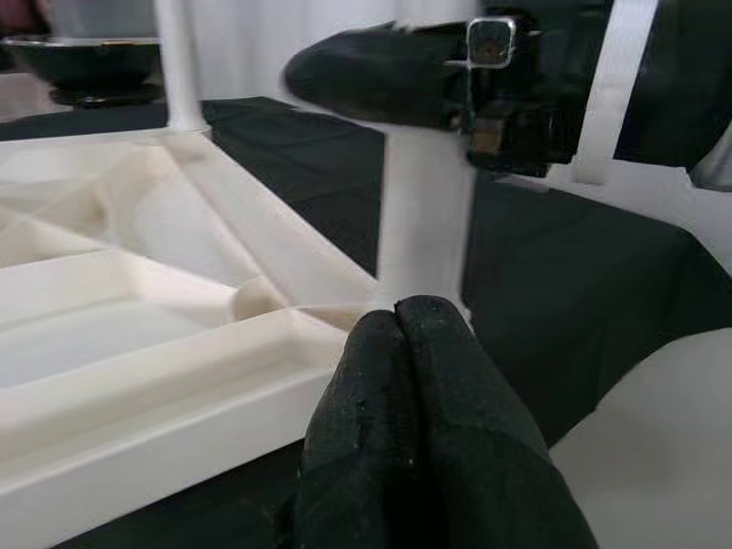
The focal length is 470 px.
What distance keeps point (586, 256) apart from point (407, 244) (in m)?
0.25

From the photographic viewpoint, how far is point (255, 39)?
0.85 metres

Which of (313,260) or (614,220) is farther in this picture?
(614,220)

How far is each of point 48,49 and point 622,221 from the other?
1.08m

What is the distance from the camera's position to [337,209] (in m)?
0.42

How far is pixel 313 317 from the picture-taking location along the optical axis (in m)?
0.20

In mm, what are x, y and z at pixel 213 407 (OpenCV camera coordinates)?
(-59, 50, 177)

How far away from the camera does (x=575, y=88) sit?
0.410 feet

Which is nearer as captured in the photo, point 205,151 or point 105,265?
point 105,265

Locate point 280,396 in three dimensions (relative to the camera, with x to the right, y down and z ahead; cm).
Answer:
(-3.5, 4.7, 18.3)

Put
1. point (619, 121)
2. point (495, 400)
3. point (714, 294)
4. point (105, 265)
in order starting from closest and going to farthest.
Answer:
point (495, 400), point (619, 121), point (105, 265), point (714, 294)

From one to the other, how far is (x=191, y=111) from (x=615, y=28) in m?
0.44

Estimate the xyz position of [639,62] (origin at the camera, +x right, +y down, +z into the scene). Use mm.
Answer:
(68, -54, 119)

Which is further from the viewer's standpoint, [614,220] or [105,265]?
[614,220]

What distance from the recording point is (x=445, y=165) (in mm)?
154

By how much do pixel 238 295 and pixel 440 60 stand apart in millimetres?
153

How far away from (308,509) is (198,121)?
1.621 ft

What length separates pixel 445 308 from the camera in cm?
8.7

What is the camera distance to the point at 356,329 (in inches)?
3.35

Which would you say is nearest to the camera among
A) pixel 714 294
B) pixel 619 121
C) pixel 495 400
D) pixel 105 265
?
pixel 495 400

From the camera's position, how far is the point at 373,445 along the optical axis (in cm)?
5.9

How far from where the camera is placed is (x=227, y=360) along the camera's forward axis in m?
0.20

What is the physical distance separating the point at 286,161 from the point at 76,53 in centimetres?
71.8
